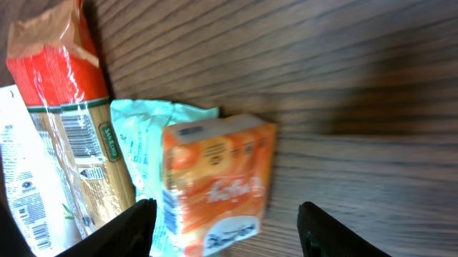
Turning the picture a quarter turn counterclockwise, is the orange packet at x=218, y=149 then below or above the teal packet at x=140, y=116?
[1] above
[2] below
Answer: 1
With only the camera's flash lighting them and equally reflective surfaces, which should I tell someone will look dimmer, the orange packet at x=218, y=149 or the teal packet at x=140, y=116?
[1] the orange packet
[2] the teal packet
Answer: 2
If the orange packet at x=218, y=149 were turned to face toward the printed barcode at x=79, y=127, which way would it face in the image, right or left?
[1] left
[2] right
Answer: 1
Suppose a robot drags the printed barcode at x=79, y=127 a little to the left. Relative to the image, is that toward the centre or away from the centre?
[1] away from the centre
[2] toward the centre
Answer: 1
For an observer way out past the teal packet at x=140, y=116 and the orange packet at x=218, y=149, facing the camera, which would be the foreground object, the orange packet at x=218, y=149 or the teal packet at x=140, y=116?
[1] the orange packet
[2] the teal packet
Answer: 2
